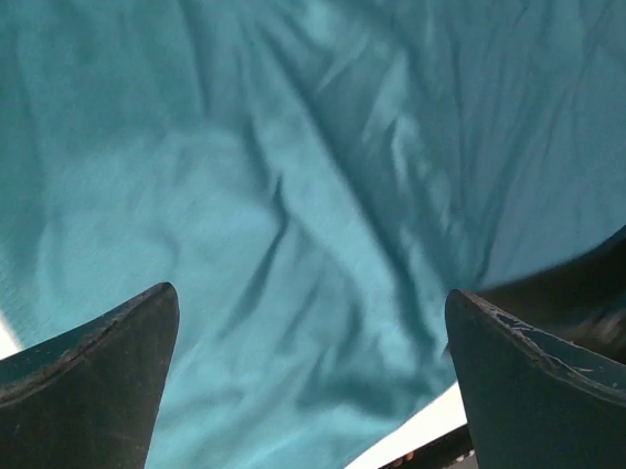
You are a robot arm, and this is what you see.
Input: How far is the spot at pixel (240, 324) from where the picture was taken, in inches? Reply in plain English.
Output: The z-distance from the camera to the spot at pixel (240, 324) is 8.8 inches.
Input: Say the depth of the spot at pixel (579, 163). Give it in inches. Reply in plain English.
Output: Looking through the camera, the spot at pixel (579, 163) is about 14.0 inches away.
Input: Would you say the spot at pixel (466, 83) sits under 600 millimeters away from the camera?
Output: yes
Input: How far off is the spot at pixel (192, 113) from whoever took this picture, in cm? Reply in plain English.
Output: The spot at pixel (192, 113) has a depth from the camera of 18.9 centimeters.
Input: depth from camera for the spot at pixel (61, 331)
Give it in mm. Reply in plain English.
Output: The z-distance from the camera to the spot at pixel (61, 331) is 180 millimeters.
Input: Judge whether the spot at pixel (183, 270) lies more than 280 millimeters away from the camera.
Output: no
